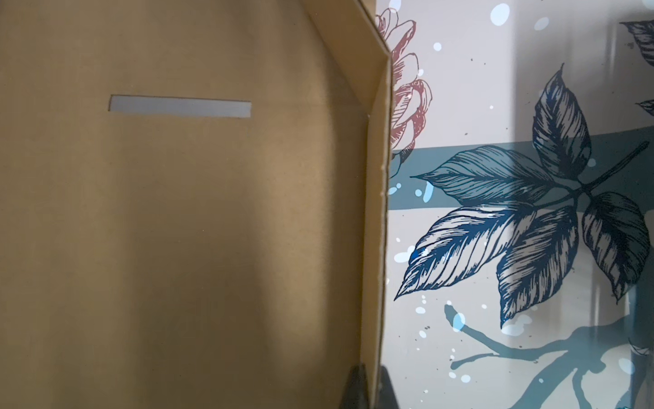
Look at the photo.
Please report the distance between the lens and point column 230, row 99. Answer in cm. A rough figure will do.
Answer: 12 centimeters.
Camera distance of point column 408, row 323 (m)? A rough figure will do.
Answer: 0.49 meters.
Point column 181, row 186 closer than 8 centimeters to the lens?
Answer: No.
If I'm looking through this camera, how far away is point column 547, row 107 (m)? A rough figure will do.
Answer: 0.36 meters.
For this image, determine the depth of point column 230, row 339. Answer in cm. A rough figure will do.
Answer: 12 centimeters.
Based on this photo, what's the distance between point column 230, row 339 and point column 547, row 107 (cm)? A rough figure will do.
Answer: 43 centimeters.
